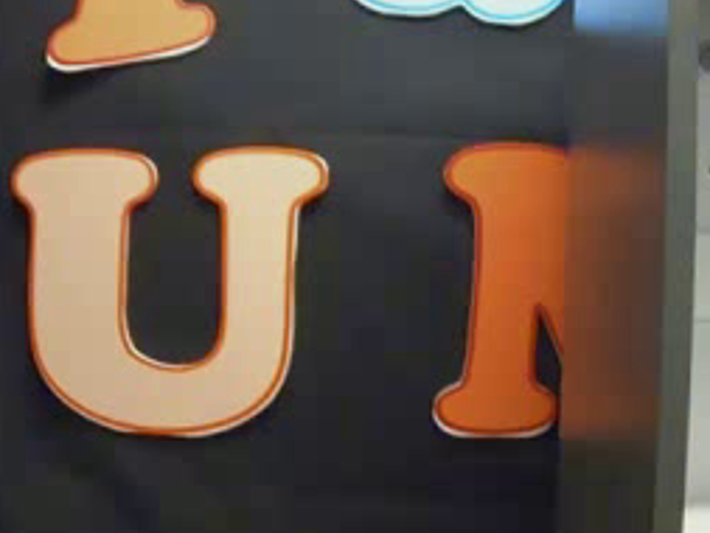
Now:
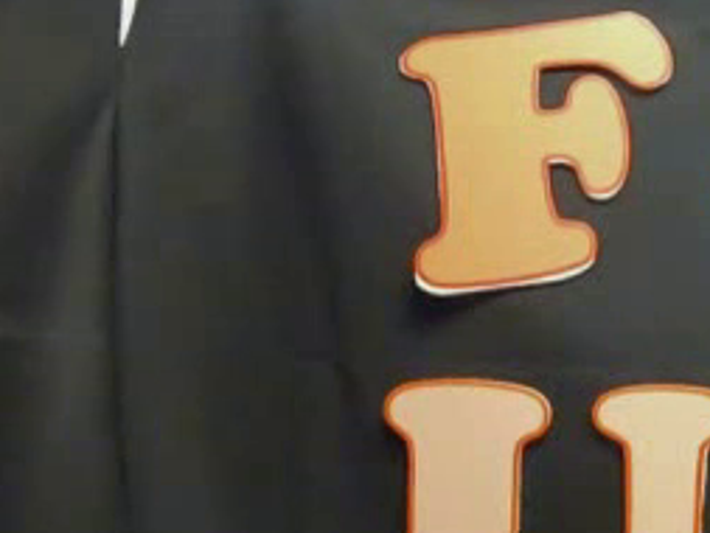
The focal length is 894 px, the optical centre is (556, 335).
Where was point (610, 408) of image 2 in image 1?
[210, 169]
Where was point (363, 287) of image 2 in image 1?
[8, 73]
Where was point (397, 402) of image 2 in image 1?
[24, 173]
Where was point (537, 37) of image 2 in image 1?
out of view
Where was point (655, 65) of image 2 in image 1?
out of view
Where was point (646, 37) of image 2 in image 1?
out of view
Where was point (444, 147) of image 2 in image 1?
out of view
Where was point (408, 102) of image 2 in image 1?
out of view
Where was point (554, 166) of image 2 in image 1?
out of view
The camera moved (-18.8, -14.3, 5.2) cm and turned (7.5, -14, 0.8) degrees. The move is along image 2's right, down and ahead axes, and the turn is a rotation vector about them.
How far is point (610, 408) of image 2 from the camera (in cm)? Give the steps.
Match in image 1: (210, 169)
Lens distortion: too large to triangulate
Estimated depth ≈ 87.6 cm
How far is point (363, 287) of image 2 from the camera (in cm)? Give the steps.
Match in image 1: (8, 73)
Lens distortion: too large to triangulate
Estimated depth ≈ 92.9 cm
